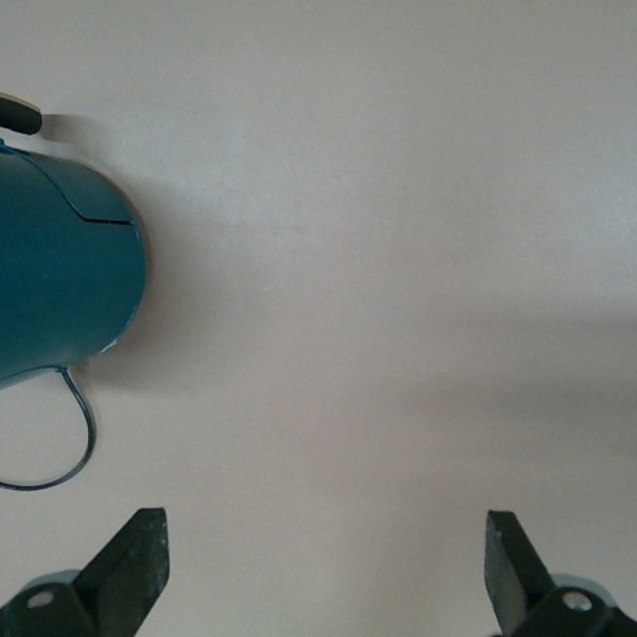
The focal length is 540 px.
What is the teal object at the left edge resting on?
The teal object is resting on a plain, pale surface.
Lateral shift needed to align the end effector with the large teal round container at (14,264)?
It comes to 24.4 cm left.
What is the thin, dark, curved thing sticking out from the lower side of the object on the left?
A wire-like loop, possibly a handle
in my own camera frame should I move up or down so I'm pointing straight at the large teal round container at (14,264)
Go up to aim at the large teal round container at (14,264).
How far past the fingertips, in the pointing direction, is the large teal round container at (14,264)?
About 23.9 cm.
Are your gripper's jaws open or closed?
Open
